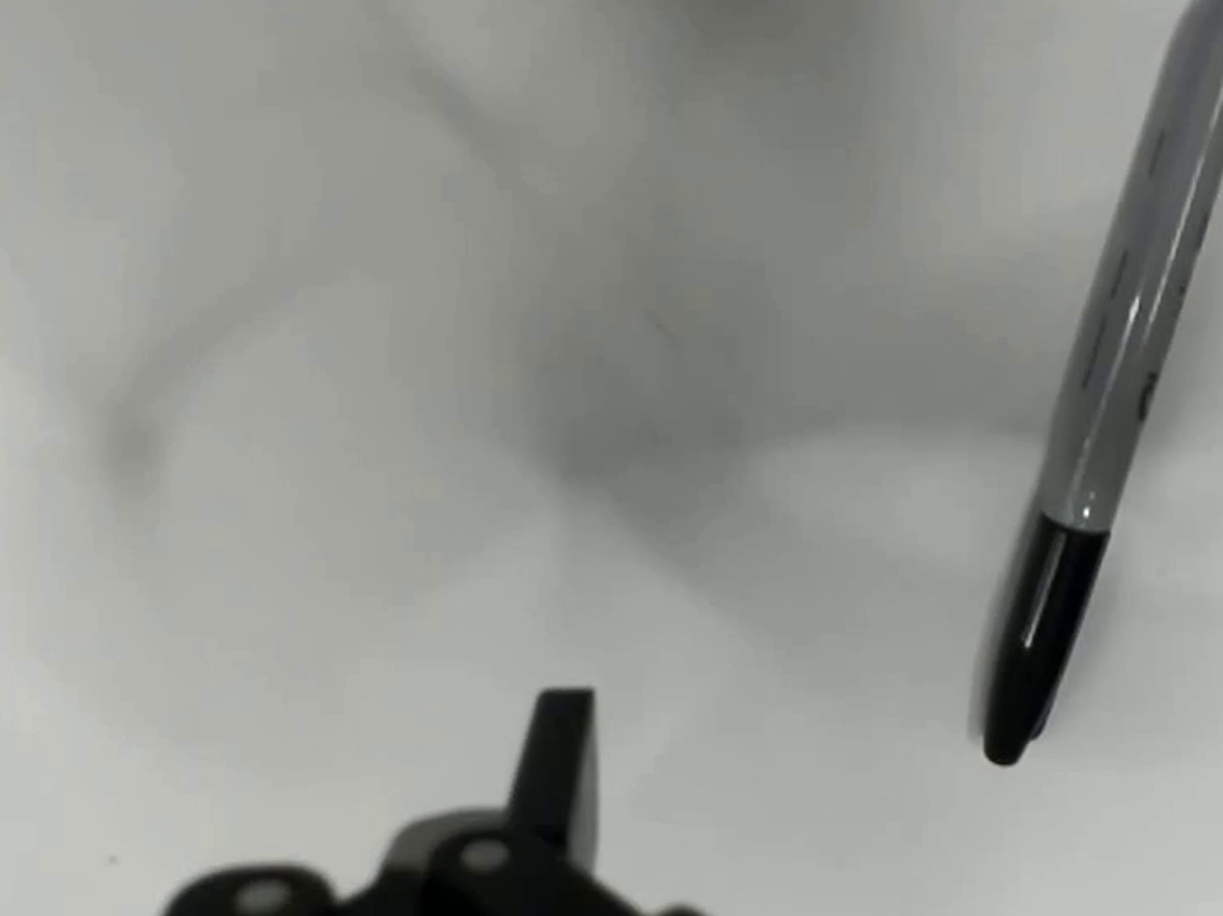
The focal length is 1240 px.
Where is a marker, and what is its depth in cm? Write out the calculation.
Location: (1114, 374)
Edges: (1069, 358), (1155, 386)
Apparent span = sqrt((1155 - 1069)^2 + (386 - 358)^2) = 90 px
Real span ≈ 1.6 cm
Depth = focal length * real span / apparent span = 1240 * 1.6 / 90 = 22.0 cm
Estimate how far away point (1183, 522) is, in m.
0.231
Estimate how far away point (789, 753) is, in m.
0.253
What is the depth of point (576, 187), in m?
0.210
